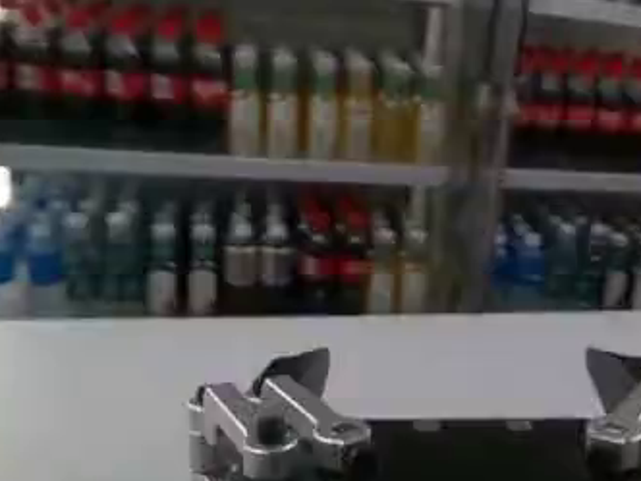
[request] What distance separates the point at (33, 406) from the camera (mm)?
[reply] ~421 mm.
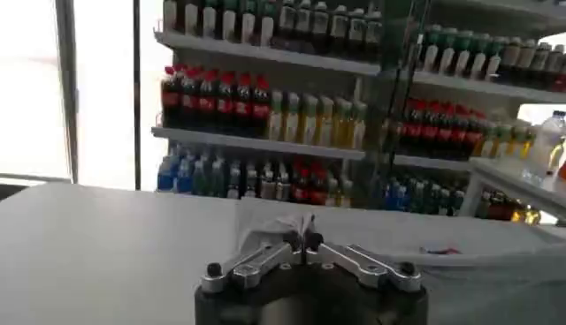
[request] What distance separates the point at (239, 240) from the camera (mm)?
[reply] ~364 mm.
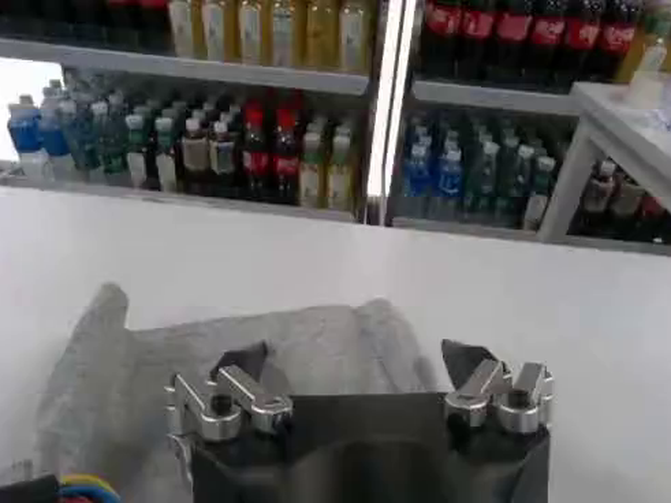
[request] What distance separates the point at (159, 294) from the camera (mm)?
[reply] ~253 mm.
